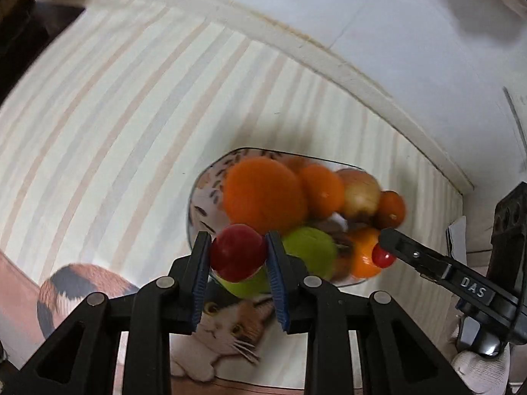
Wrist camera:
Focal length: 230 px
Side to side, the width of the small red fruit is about 0.03 m.
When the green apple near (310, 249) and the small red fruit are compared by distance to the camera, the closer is the small red fruit.
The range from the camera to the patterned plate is 0.24 m.
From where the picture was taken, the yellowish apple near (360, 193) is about 0.24 m away.
